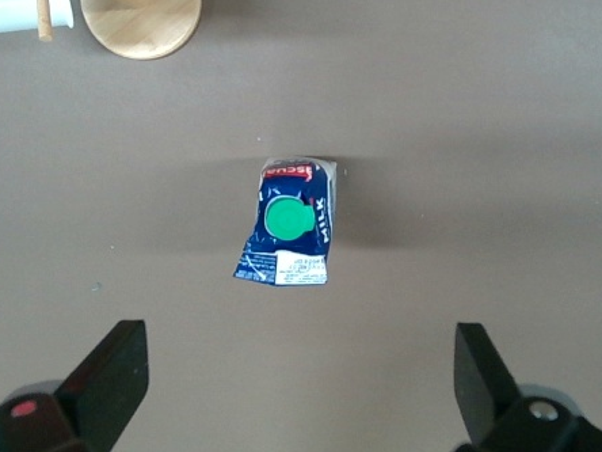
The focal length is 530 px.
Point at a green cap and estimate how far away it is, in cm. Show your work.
Position in the image: (289, 217)
Edges: (265, 218), (315, 218)
Apparent span = 315 - 265 = 50 px
Real span ≈ 3.7 cm
Depth = focal length * real span / apparent span = 530 * 3.7 / 50 = 39.2 cm
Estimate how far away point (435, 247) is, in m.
0.59
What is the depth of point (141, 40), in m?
0.55
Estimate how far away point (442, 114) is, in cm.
57.2
